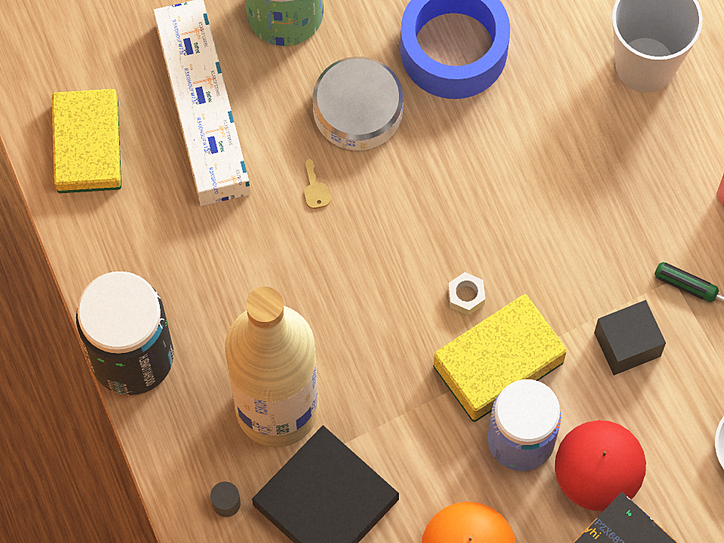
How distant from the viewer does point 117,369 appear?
2.28 meters

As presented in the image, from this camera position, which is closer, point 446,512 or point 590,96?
point 446,512

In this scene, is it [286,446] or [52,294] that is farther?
[52,294]

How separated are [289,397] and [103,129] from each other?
14.51 inches

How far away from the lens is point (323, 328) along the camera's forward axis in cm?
238.5

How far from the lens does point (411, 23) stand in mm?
2431

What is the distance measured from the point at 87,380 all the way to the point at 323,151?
94.1 centimetres

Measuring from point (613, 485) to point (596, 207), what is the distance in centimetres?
29.2

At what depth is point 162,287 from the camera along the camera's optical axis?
94.41 inches

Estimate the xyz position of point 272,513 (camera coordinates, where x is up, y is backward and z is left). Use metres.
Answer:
(-0.215, -2.299, 0.079)

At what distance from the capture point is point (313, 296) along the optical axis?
2.40 metres

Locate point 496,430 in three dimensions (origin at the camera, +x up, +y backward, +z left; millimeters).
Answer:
(-139, -2267, -118)

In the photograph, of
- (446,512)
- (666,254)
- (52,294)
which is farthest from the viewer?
(52,294)

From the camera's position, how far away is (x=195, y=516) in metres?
2.33

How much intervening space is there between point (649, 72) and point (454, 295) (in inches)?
10.84

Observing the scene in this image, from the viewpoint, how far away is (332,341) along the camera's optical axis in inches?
93.73

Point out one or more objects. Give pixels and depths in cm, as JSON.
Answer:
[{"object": "box", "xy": [201, 102], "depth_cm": 241.7}, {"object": "bottle", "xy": [272, 370], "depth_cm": 215.4}]

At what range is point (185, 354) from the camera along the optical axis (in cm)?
237.7
